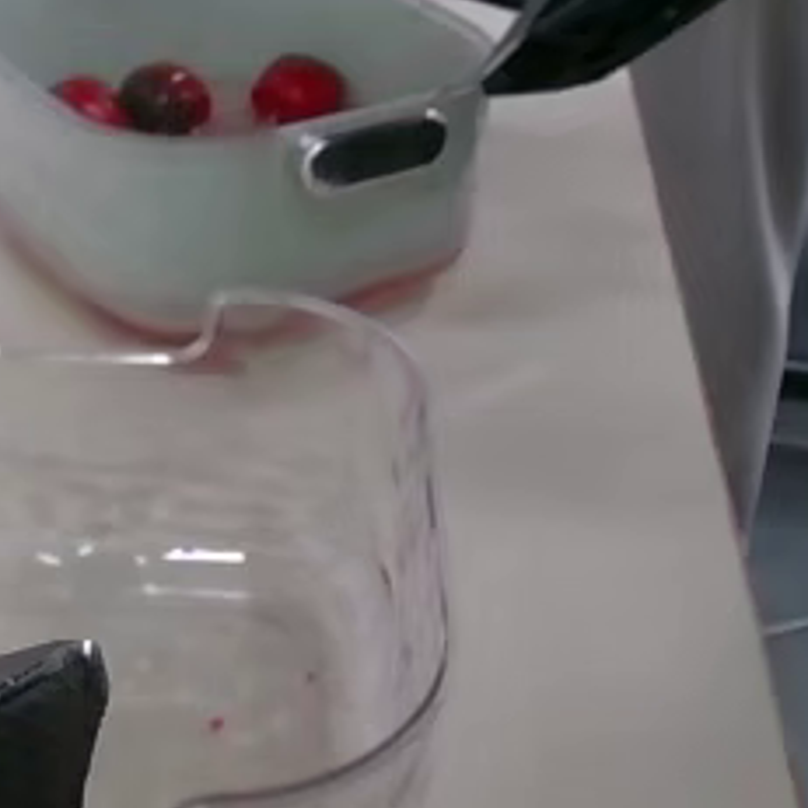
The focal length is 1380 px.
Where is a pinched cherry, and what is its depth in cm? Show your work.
Position in the image: (162, 96)
Edges: (120, 99), (211, 99)
Span in the image = 211 - 120 = 91 px
Physical span ≈ 2.8 cm
Distance from the camera = focal length · physical span / span in the image = 1380 · 2.8 / 91 = 42.5 cm
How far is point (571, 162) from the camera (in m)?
0.57
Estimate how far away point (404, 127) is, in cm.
39.9
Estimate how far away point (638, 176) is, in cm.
56.8
